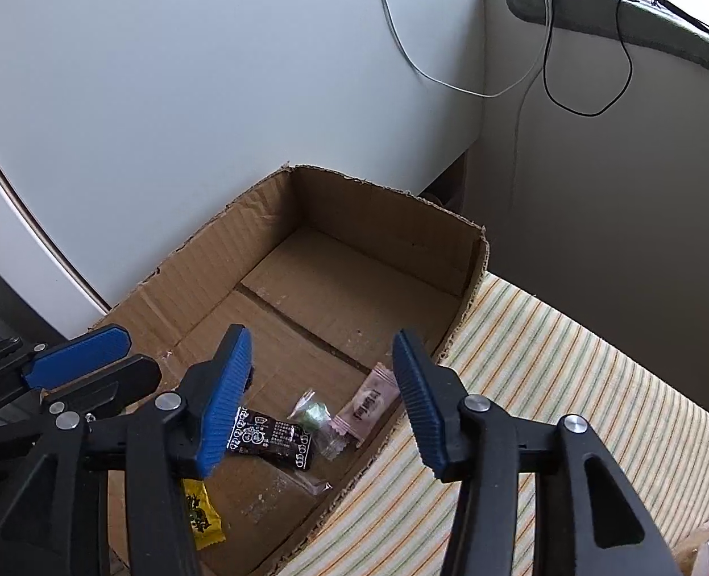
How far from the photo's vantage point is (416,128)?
410mm

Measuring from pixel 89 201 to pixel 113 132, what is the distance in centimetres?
4.7

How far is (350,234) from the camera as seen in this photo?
0.880ft

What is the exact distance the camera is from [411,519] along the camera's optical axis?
0.525 ft

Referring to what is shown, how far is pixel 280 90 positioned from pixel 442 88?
27.3 centimetres

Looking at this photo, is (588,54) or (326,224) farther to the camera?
(588,54)

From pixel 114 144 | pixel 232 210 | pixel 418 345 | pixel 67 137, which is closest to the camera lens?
pixel 418 345

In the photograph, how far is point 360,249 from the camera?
0.27 metres

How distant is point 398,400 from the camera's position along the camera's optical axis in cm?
20.1

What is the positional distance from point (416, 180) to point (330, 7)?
28.8cm

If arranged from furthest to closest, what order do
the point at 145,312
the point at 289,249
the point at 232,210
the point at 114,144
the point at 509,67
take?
the point at 509,67 → the point at 289,249 → the point at 232,210 → the point at 145,312 → the point at 114,144

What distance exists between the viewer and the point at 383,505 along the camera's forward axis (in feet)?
0.55

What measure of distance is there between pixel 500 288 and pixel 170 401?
0.742 ft

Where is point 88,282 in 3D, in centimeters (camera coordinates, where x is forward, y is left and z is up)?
(19.4, 18.5, -0.2)

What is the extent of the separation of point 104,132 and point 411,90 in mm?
332

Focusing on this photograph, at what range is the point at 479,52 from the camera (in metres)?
0.43

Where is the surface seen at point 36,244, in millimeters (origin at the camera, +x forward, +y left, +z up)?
(147, 193, 20)

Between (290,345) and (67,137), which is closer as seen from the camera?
(67,137)

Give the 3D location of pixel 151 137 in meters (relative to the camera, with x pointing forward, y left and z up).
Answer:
(0.182, 0.130, 0.094)

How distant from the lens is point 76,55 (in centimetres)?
11.3

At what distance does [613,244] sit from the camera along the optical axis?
0.49m

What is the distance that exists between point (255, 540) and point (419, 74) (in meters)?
0.46

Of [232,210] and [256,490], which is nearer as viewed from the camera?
[256,490]
